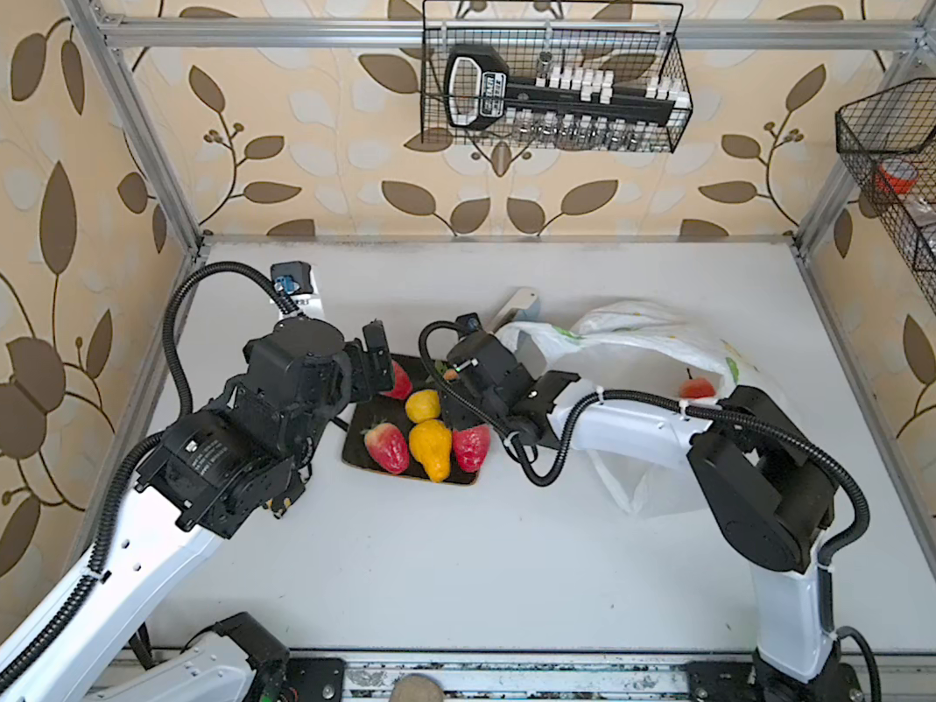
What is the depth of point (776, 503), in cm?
50.9
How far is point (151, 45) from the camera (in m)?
0.977
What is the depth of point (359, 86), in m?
1.019
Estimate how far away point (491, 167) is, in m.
1.147
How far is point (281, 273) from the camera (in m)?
0.575
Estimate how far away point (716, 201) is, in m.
1.197
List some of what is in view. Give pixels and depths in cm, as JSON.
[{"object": "rear wire basket", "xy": [482, 86], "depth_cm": 85.0}, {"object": "black socket tool set", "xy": [586, 105], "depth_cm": 83.6}, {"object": "red item in basket", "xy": [896, 176], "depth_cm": 89.9}]
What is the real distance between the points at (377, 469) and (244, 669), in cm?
32.6
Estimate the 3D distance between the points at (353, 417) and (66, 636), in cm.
57.8
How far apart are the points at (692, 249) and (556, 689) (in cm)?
79.9
